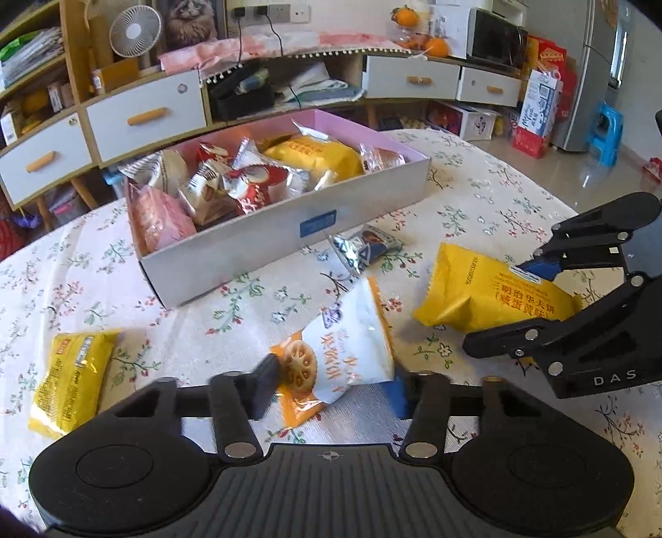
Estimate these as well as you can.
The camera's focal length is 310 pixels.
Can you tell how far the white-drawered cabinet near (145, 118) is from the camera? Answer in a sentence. The white-drawered cabinet near (145, 118) has a depth from the camera of 695 mm.
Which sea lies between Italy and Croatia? The Adriatic Sea lies between Italy and Croatia.
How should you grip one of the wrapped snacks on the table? Gently, without crushing the contents
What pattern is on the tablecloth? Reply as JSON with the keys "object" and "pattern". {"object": "tablecloth", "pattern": "floral"}
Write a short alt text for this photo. Robot grippers pick up wrapped snacks from a table beside an open box of treats.
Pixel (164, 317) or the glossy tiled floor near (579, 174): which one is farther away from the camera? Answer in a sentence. Given pixel (164, 317) and the glossy tiled floor near (579, 174), the farther one from the lens is the glossy tiled floor near (579, 174).
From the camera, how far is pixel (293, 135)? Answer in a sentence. Pixel (293, 135) sits 282 mm from the camera.
